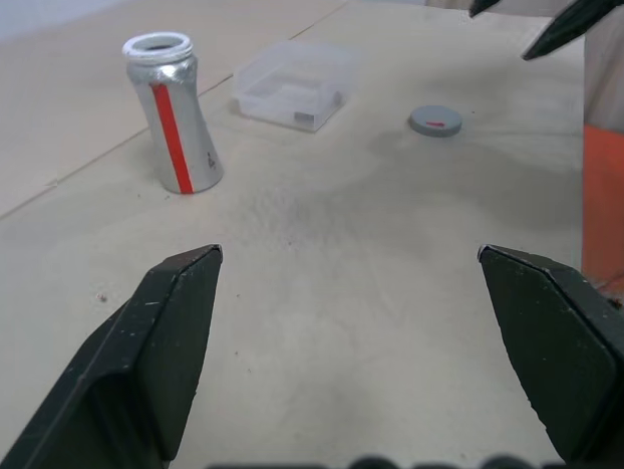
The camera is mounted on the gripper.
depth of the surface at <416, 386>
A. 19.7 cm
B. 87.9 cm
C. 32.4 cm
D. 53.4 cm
A. 19.7 cm
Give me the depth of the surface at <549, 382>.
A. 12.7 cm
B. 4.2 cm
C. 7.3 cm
C. 7.3 cm
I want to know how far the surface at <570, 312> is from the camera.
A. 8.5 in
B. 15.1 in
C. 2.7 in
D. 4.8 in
C. 2.7 in
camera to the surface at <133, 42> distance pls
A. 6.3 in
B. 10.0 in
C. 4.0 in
B. 10.0 in
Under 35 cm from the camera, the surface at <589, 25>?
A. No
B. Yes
B. Yes
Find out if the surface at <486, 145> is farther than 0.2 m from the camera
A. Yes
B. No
A. Yes
